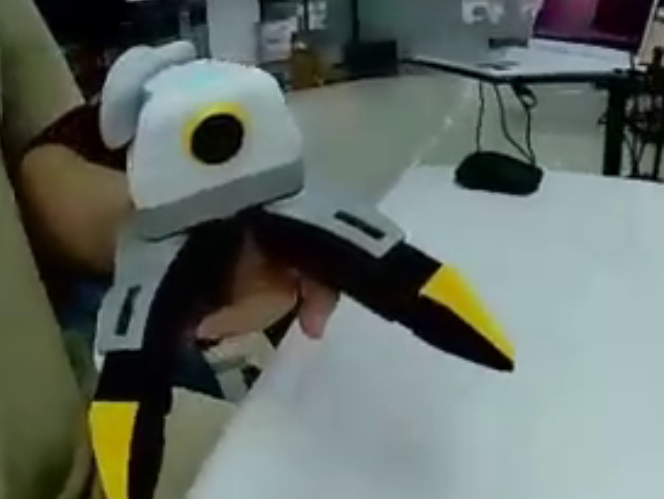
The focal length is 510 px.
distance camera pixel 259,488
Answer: 9.0 in
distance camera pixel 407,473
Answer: 8.7 in
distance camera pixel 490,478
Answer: 8.2 in
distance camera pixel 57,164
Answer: 14.4 in
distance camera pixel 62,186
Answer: 14.1 in
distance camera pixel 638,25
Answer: 24.6 in
